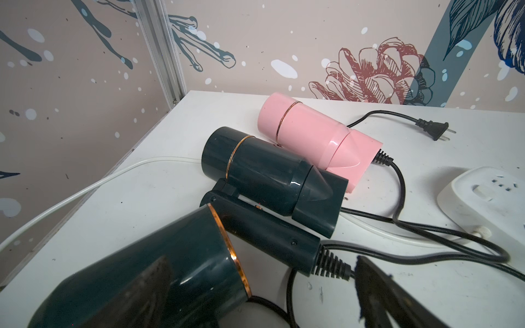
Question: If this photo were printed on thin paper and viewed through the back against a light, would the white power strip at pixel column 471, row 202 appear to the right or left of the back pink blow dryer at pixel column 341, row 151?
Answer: left

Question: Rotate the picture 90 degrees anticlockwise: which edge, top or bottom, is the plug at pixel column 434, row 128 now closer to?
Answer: top

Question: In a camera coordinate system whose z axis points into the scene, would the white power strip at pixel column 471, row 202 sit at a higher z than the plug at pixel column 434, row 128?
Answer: no

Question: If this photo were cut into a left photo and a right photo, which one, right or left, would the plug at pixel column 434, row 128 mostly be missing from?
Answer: left

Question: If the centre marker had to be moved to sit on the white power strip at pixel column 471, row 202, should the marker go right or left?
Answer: right

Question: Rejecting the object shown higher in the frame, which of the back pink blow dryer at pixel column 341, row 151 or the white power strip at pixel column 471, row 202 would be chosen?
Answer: the white power strip

